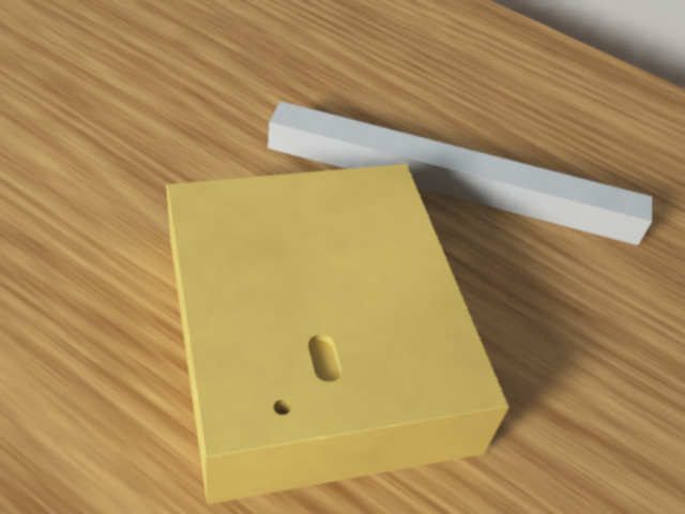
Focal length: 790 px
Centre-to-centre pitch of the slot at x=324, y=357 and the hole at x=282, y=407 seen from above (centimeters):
3.0 centimetres
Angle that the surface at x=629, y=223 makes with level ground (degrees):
90°
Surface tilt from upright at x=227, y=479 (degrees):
0°
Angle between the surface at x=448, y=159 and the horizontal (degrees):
0°
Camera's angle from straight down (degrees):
41°
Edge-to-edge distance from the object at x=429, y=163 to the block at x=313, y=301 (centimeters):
3.1 centimetres
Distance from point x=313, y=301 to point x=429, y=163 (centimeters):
14.5 centimetres
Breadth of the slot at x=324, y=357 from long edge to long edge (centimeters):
1.2 centimetres
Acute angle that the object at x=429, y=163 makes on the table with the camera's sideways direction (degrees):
15°
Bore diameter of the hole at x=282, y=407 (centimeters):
0.7 centimetres
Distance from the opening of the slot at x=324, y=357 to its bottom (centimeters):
0.5 centimetres
